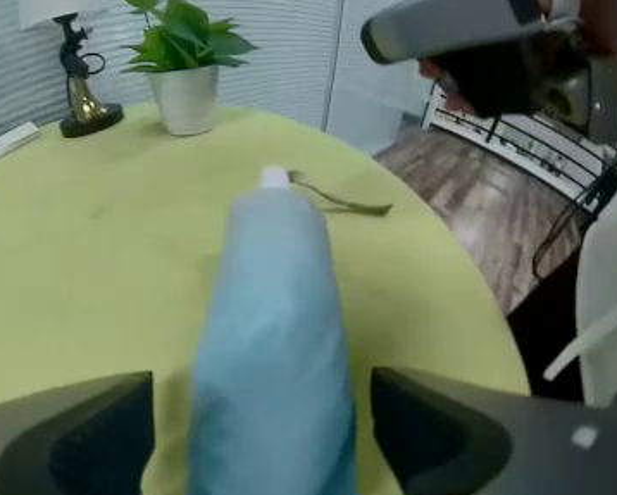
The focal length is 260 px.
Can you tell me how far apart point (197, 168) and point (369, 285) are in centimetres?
23.1

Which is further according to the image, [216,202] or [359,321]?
[216,202]

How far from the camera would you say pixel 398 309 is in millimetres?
185

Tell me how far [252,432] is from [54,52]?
0.810 meters

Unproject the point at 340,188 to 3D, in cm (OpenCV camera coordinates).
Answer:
(3.6, -6.4, 28.4)

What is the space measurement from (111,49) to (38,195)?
544mm

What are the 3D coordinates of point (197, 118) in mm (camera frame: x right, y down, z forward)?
(-155, -190, 329)

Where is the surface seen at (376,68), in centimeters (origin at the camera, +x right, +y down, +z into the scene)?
(47.1, -113.0, 148.0)

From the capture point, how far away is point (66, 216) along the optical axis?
19.5 cm

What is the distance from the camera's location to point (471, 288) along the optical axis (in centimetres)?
21.0

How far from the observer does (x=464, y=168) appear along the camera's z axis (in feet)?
7.827

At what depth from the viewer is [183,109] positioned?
1.012 feet

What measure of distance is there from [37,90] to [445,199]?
7.341ft

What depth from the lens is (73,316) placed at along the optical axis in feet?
0.431

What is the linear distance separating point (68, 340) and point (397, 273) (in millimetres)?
245

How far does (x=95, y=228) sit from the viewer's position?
0.625 ft

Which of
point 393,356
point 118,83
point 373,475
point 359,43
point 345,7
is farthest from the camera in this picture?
point 359,43

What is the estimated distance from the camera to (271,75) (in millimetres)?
923

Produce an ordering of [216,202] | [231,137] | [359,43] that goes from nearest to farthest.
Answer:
[216,202] → [231,137] → [359,43]

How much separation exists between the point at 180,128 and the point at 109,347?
1.054ft

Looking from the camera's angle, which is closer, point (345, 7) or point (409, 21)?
point (409, 21)

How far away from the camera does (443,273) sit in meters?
0.218

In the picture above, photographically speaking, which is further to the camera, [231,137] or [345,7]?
[345,7]
